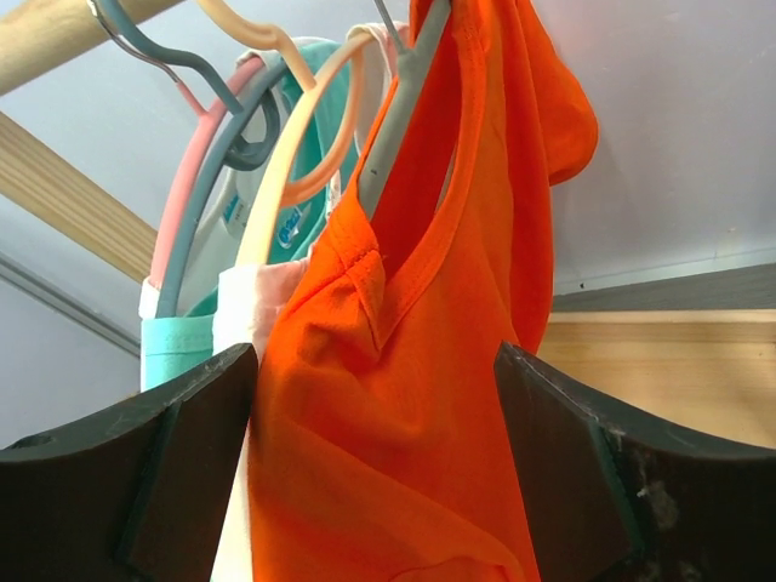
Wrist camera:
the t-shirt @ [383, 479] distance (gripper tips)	48 millimetres.
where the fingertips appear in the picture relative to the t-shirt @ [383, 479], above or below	Above.
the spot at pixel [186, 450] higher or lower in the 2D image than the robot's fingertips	Lower.
